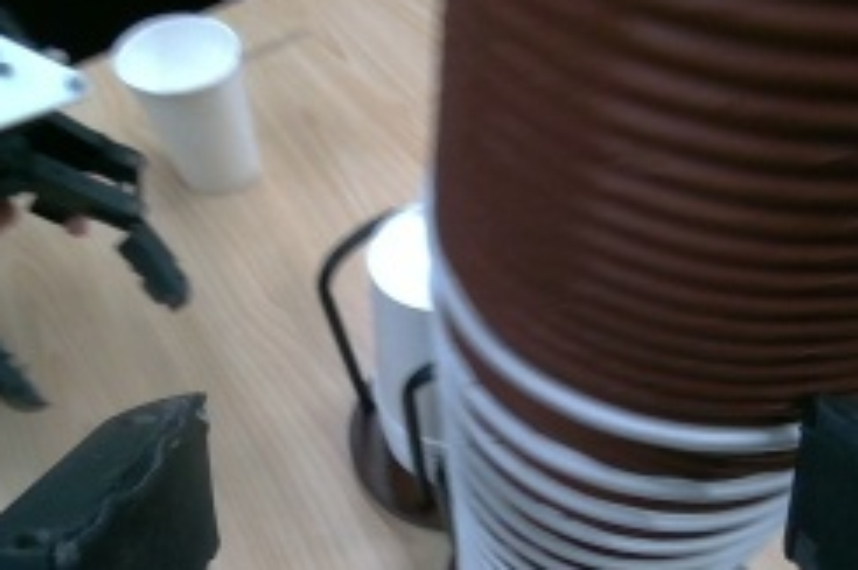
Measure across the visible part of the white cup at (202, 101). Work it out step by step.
Actual span ≈ 6.0 cm
Endpoints: (146, 111), (246, 94)
Span in pixels = sqrt((246 - 146)^2 + (111 - 94)^2) = 101 px
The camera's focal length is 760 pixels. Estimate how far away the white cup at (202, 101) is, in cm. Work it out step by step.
Distance = focal length * actual span / span in pixels = 760 * 6.0 / 101 = 45.1 cm
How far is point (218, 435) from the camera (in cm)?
42.2
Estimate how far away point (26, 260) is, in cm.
49.9
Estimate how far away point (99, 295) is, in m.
0.480
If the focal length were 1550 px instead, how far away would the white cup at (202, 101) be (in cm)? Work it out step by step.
Distance = focal length * actual span / span in pixels = 1550 * 6.0 / 101 = 92.1 cm
